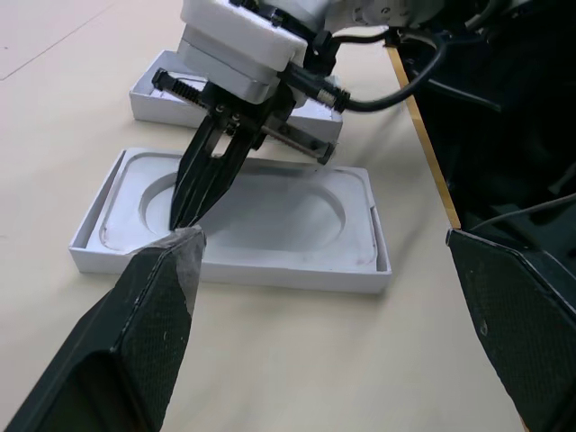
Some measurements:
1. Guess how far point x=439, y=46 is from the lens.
Roughly 22.6cm from the viewpoint.
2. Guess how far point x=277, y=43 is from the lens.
Roughly 14.7cm from the viewpoint.
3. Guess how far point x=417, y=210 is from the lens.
Roughly 26.4cm from the viewpoint.
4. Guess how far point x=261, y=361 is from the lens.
Roughly 17.1cm from the viewpoint.
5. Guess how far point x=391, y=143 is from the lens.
Roughly 32.0cm from the viewpoint.
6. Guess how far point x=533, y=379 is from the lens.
Roughly 6.7cm from the viewpoint.
